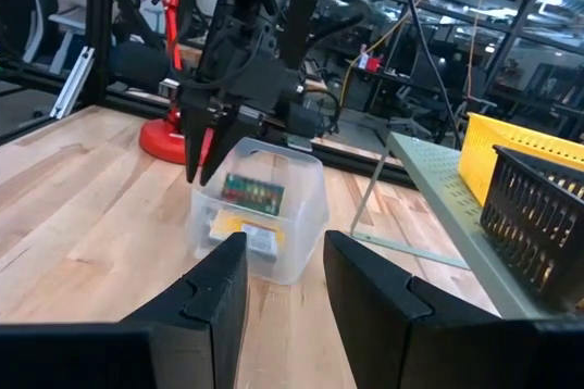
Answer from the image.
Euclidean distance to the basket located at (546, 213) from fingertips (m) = 0.142
